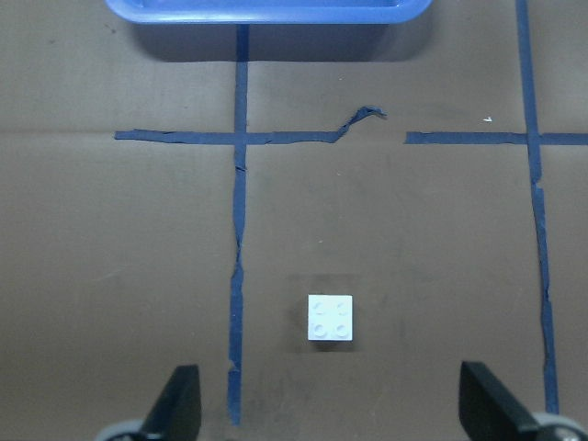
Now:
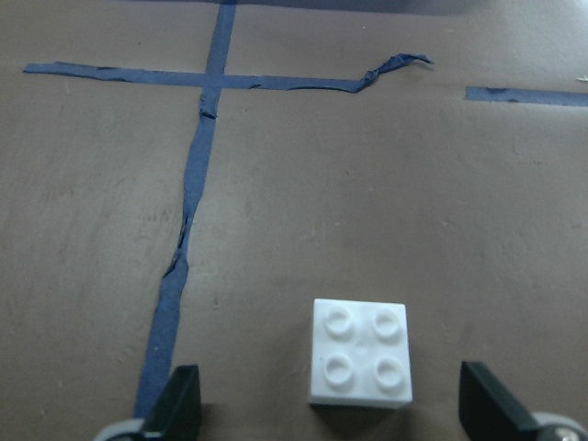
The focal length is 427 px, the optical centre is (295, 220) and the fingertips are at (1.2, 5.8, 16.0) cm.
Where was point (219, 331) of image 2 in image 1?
[263, 305]
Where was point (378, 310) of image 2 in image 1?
[339, 300]
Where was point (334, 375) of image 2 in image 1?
[318, 332]
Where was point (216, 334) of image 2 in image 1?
[262, 307]
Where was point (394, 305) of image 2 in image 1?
[347, 296]
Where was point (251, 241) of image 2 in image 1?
[275, 254]
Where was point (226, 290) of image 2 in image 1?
[264, 283]
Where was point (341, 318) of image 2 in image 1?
[321, 305]
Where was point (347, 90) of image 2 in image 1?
[328, 141]
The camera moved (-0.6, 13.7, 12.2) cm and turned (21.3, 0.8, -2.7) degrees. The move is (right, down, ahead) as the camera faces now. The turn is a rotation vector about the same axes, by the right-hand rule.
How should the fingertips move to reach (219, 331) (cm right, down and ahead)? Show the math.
Match in image 1: (263, 305)
Lens distortion: small
Without the rotation = (263, 305) rotated by (-21.3, -0.8, 2.7) degrees = (242, 491)
Shift in y = 491 - 331 = 160 px
Pixels from centre = 491 - 220 = 271 px
Depth = (focal length * move down - pixels from centre * move ahead) / shift = (427 * 13.7 - 271 * 12.2) / 160 = (5849.9 - 3306.2) / 160 = 2543.7 / 160 = 15.9 cm
Right of the camera = (x - centre x) * depth / focal length = (219 - 295) * 15.9 / 427 = -2.8 cm
Down from the camera = (y - centre y) * depth / focal length = (331 - 220) * 15.9 / 427 = 4.1 cm
From the fingertips = (right, down, depth) - fingertips = (-2.8, 4.1, 15.9) - (1.2, 5.8, 16.0) = (-4.0, -1.7, -0.1) cm
Between the fingers? maybe
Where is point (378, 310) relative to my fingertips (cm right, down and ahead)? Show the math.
Match in image 1: (339, 300)
Lens distortion: small
Without the rotation = (339, 300) rotated by (-21.3, -0.8, 2.7) degrees = (331, 488)
Shift in y = 488 - 310 = 178 px
Pixels from centre = 488 - 220 = 268 px
Depth = (focal length * move down - pixels from centre * move ahead) / shift = (427 * 13.7 - 268 * 12.2) / 178 = (5849.9 - 3269.6) / 178 = 2580.3 / 178 = 14.5 cm
Right of the camera = (x - centre x) * depth / focal length = (378 - 295) * 14.5 / 427 = 2.8 cm
Down from the camera = (y - centre y) * depth / focal length = (310 - 220) * 14.5 / 427 = 3.1 cm
From the fingertips = (right, down, depth) - fingertips = (2.8, 3.1, 14.5) - (1.2, 5.8, 16.0) = (1.6, -2.7, -1.5) cm
Between the fingers? no
